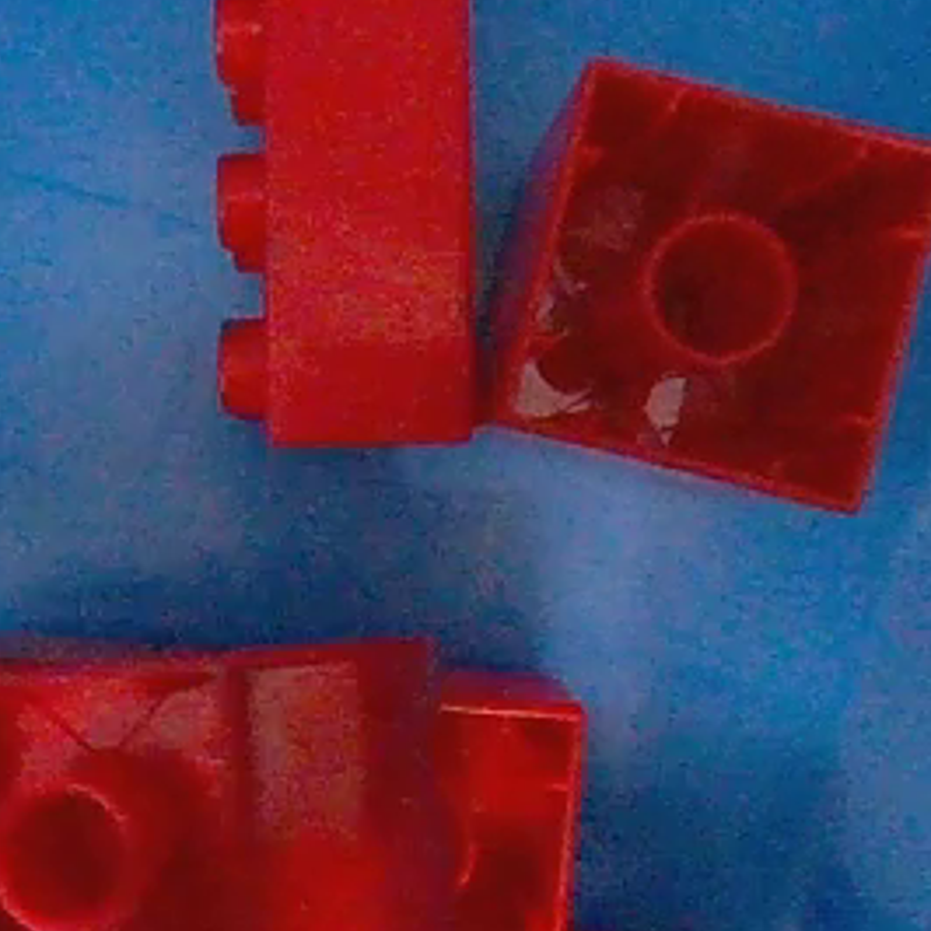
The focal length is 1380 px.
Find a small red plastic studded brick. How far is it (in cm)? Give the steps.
Position in the image: (344, 36)
Edge pixels: (232, 98), (466, 95)
Span in the image = √((466 - 232)² + (98 - 95)²) = 234 px
True span ≈ 2.3 cm
Depth = focal length × true span / span in the image = 1380 × 2.3 / 234 = 13.6 cm
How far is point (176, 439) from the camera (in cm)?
15.8
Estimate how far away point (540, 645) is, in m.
0.16
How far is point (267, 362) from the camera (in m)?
0.13
